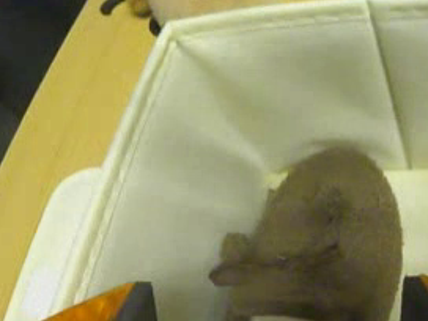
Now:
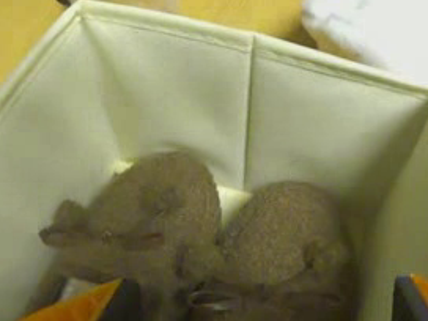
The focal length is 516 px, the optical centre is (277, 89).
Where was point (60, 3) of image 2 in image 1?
[154, 35]
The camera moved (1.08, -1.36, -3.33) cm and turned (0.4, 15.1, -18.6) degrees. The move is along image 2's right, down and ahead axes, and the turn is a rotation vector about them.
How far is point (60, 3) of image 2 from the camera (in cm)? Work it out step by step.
In image 1: (154, 35)
Lens distortion: too large to triangulate
Estimated depth ≈ 47.4 cm
